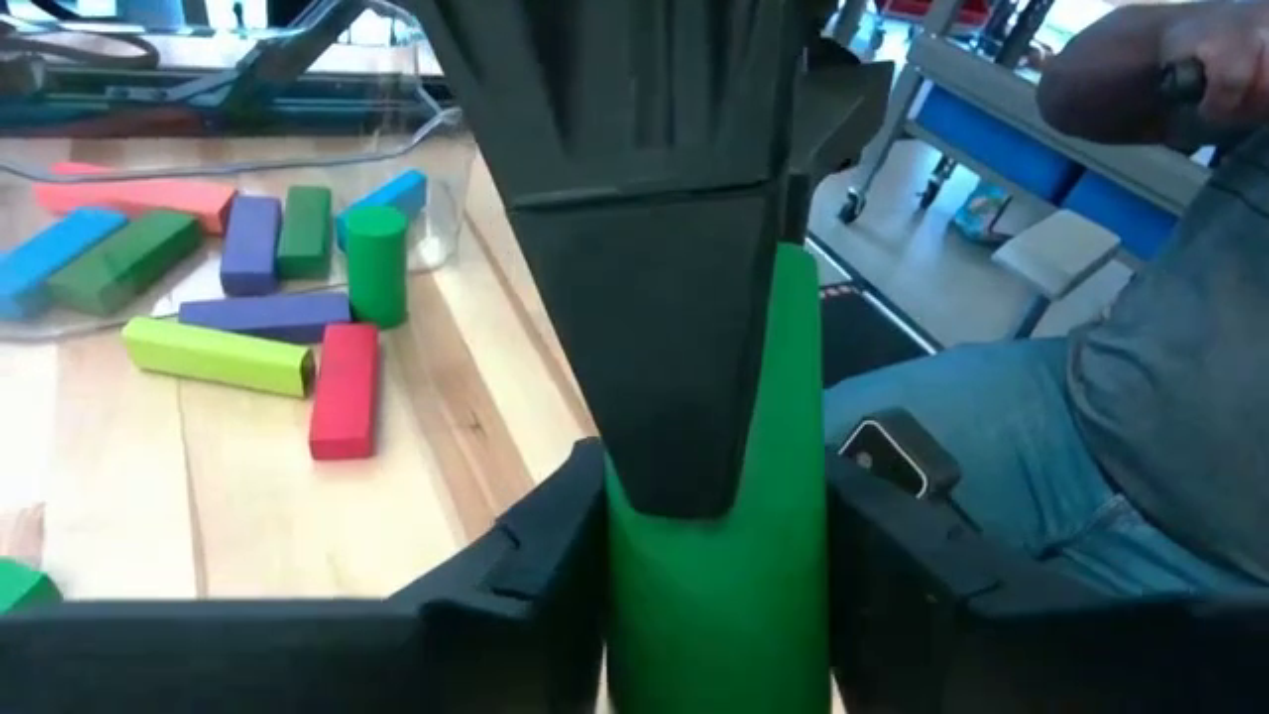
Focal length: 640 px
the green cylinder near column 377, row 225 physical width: 0.027 meters
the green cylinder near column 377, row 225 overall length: 0.060 meters
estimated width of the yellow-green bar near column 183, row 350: 0.022 meters
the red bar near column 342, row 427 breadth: 0.025 meters
